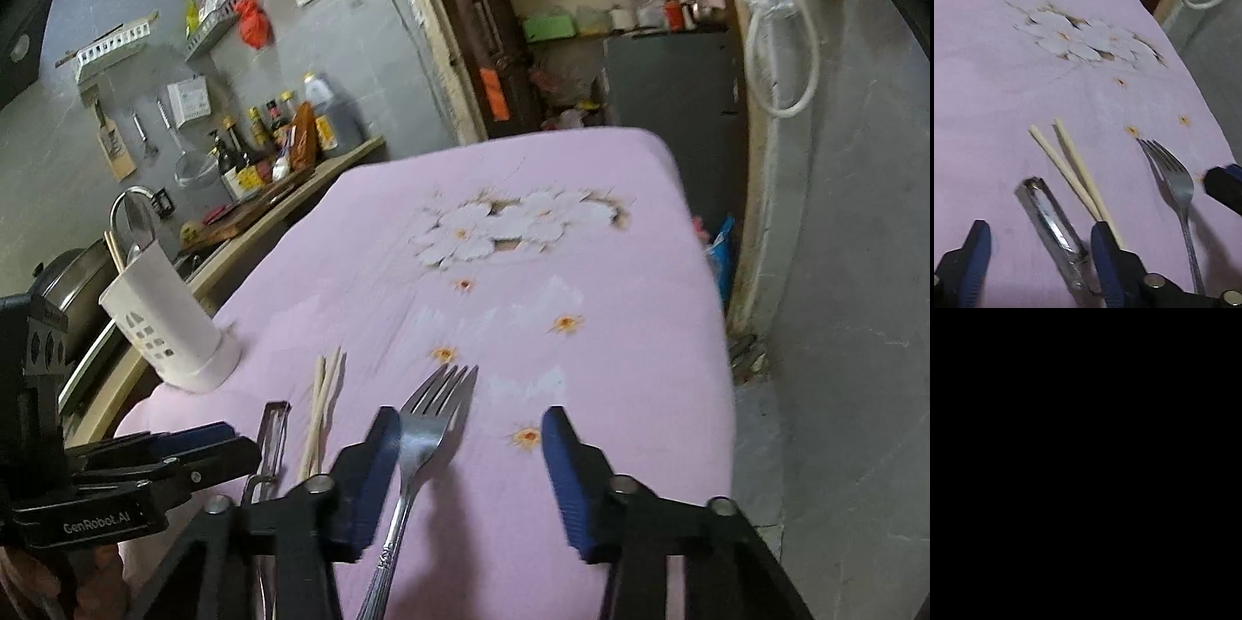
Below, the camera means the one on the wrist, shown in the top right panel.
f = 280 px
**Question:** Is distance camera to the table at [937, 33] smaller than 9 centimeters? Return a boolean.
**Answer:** false

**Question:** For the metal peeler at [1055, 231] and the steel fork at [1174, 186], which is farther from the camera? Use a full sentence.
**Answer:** Of the metal peeler at [1055, 231] and the steel fork at [1174, 186], the one sitting further away is the steel fork.

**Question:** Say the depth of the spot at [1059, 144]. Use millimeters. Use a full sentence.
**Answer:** The z-distance from the camera to the spot at [1059, 144] is 179 millimeters.

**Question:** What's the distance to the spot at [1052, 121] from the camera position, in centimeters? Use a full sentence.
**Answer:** The spot at [1052, 121] is at a depth of 19 centimeters.

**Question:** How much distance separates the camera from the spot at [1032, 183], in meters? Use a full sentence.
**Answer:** Measured from the camera, the spot at [1032, 183] is 0.15 meters away.

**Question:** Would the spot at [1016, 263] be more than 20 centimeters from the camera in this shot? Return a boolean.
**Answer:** false

